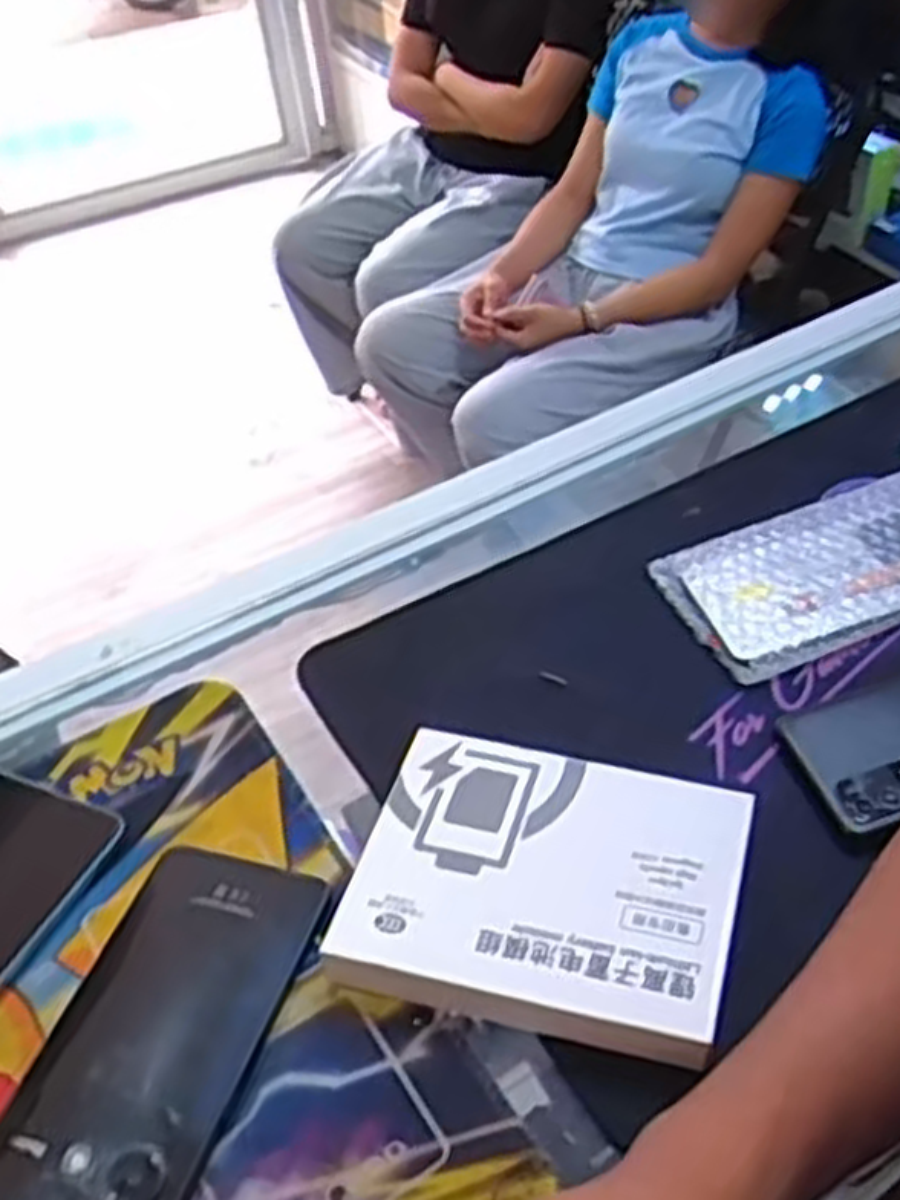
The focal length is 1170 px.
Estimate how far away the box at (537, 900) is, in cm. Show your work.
Edge pixels: (355, 864), (730, 941)
True size ≈ 15.2 cm
Apparent size = √((730 − 355)² + (941 − 864)²) = 383 px
Distance = focal length × true size / apparent size = 1170 × 15.2 / 383 = 46.4 cm
